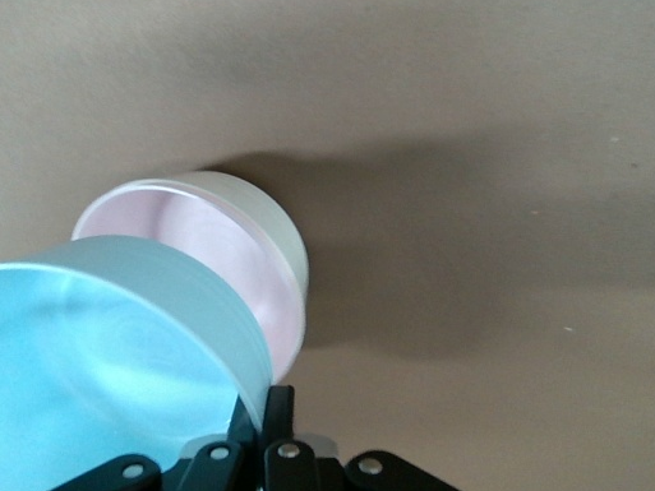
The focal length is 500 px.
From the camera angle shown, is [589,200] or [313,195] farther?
[313,195]

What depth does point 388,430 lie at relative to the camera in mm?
302

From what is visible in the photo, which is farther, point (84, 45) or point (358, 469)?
point (84, 45)

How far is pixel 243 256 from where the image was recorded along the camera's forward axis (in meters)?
0.257

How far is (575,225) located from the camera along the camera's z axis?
0.218 meters

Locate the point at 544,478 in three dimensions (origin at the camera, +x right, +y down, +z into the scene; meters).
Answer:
(0.122, 0.132, 0.287)

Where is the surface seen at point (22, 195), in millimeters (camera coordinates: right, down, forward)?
(-187, -31, 290)

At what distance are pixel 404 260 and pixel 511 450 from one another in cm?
13.1

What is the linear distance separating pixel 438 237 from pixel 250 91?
0.368 ft

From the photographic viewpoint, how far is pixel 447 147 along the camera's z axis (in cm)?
21.7

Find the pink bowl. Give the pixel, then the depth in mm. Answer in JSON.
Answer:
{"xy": [213, 245], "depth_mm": 258}

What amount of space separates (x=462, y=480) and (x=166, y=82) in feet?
0.908

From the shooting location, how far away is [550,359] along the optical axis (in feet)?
0.825

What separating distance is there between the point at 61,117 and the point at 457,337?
24.2cm

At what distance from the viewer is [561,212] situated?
0.712ft

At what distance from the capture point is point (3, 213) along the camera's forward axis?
0.988ft

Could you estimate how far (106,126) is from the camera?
10.01 inches

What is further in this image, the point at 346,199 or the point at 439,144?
the point at 346,199

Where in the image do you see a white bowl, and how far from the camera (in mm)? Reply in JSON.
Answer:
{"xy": [277, 232], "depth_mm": 223}
